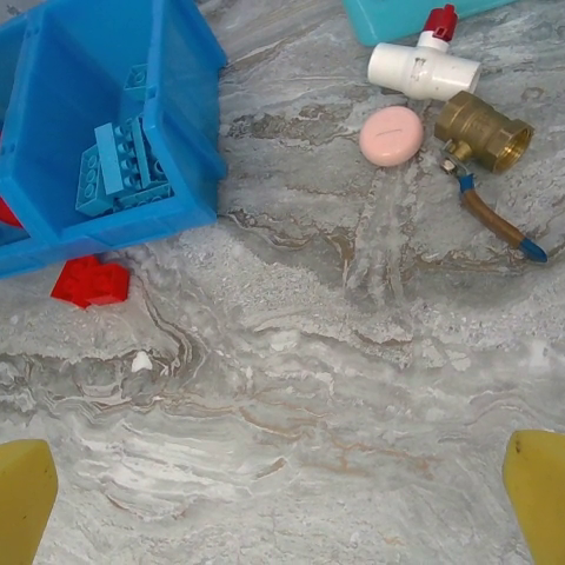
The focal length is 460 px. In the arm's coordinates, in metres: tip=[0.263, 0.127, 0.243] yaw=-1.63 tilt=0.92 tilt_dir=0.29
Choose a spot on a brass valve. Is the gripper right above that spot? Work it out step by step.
Brass valve: pixel (485, 126)
Spot straight below the gripper: (429, 467)
Offset right in the image ≈ 0.073 m
Offset up in the image ≈ 0.211 m
Image right, in the arm's axes = (cos(yaw), sin(yaw)) = (cos(-1.63), sin(-1.63)) = (-0.059, -0.998)
Image up, in the arm's axes = (-sin(yaw), cos(yaw)) = (0.998, -0.059)
Move = offset right * image right + offset up * image up = 0.073 * (-0.059, -0.998) + 0.211 * (0.998, -0.059) = (0.206, -0.085) m
New position = tip + move = (0.263, 0.127) + (0.206, -0.085) = (0.469, 0.042) m
Length of the move = sqrt(0.206^2 + (-0.085)^2) = 0.223 m
Lined up (within 0.02 m)? 0.223 >= 0.02, so no
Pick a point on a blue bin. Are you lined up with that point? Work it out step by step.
Blue bin: pixel (132, 226)
Spot straight below the gripper: (429, 467)
Offset right in the image ≈ -0.204 m
Offset up in the image ≈ 0.191 m
Image right, in the arm's axes = (cos(yaw), sin(yaw)) = (cos(-1.63), sin(-1.63)) = (-0.059, -0.998)
Image up, in the arm's axes = (-sin(yaw), cos(yaw)) = (0.998, -0.059)
Move = offset right * image right + offset up * image up = -0.204 * (-0.059, -0.998) + 0.191 * (0.998, -0.059) = (0.203, 0.192) m
New position = tip + move = (0.263, 0.127) + (0.203, 0.192) = (0.466, 0.319) m
Length of the move = sqrt(0.203^2 + 0.192^2) = 0.279 m
Lined up (within 0.02 m)? 0.279 >= 0.02, so no
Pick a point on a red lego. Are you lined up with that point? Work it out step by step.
Red lego: pixel (91, 283)
Spot straight below the gripper: (429, 467)
Offset right in the image ≈ -0.272 m
Offset up in the image ≈ 0.164 m
Image right, in the arm's axes = (cos(yaw), sin(yaw)) = (cos(-1.63), sin(-1.63)) = (-0.059, -0.998)
Image up, in the arm's axes = (-sin(yaw), cos(yaw)) = (0.998, -0.059)
Move = offset right * image right + offset up * image up = -0.272 * (-0.059, -0.998) + 0.164 * (0.998, -0.059) = (0.180, 0.262) m
New position = tip + move = (0.263, 0.127) + (0.180, 0.262) = (0.443, 0.389) m
Length of the move = sqrt(0.180^2 + 0.262^2) = 0.318 m
Lined up (within 0.02 m)? 0.318 >= 0.02, so no
